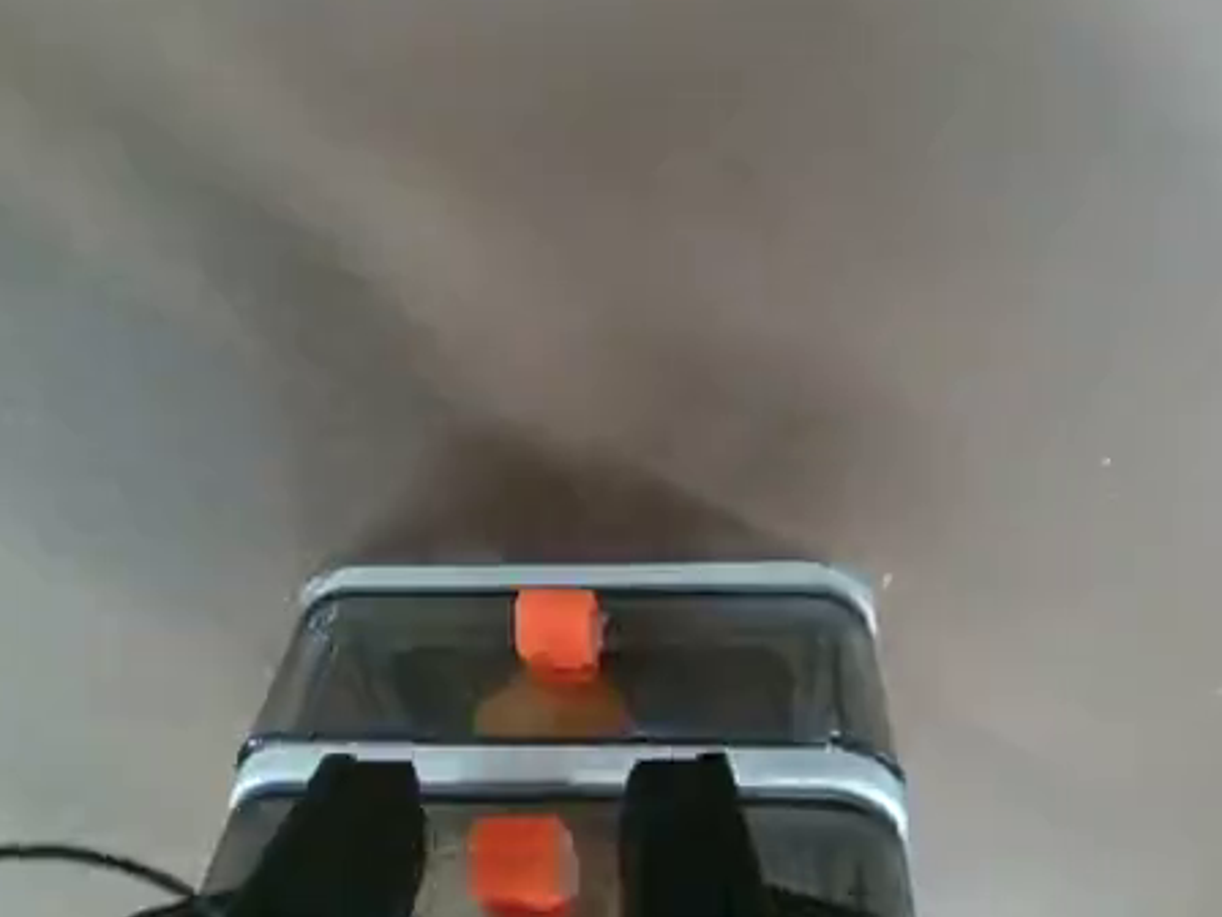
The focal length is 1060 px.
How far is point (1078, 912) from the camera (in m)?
0.31
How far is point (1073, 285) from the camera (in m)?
0.18
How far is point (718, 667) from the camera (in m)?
0.21
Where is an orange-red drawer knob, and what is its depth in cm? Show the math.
Location: (527, 871)
Opposite edges: (467, 871), (576, 871)
Apparent size = 576 - 467 = 109 px
Physical size ≈ 1.8 cm
Depth = focal length * physical size / apparent size = 1060 * 1.8 / 109 = 17.5 cm
